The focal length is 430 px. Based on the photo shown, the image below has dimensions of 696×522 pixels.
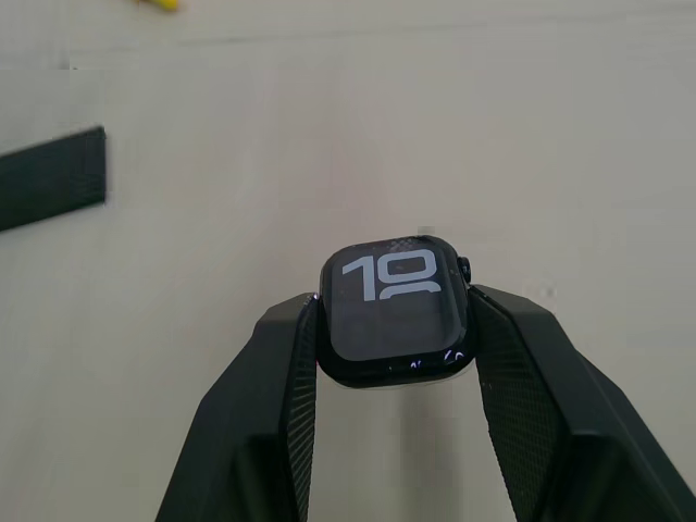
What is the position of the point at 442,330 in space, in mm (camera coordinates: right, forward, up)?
(19, 89, -14)

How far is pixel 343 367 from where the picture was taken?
9.0cm

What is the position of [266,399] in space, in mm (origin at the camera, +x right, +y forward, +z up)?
(-12, 63, -20)

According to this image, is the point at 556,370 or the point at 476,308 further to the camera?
the point at 476,308

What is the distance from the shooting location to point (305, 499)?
70mm

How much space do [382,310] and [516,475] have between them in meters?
0.04

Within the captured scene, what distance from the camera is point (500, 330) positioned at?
0.258 ft

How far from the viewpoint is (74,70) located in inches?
11.09

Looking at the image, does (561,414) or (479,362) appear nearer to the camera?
(561,414)

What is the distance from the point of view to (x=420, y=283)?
98 millimetres

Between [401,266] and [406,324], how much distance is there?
1.6 cm

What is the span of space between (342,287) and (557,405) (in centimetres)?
5.4

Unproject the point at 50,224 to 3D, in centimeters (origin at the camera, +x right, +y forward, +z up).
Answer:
(-15.4, 22.0, 2.0)

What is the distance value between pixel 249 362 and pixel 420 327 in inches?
1.48

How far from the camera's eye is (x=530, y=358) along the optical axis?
0.217 ft

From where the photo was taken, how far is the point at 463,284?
0.322ft

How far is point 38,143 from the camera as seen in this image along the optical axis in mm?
246

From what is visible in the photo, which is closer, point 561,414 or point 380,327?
point 561,414

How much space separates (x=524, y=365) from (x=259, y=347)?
4.3cm

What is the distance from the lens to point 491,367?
0.279 ft
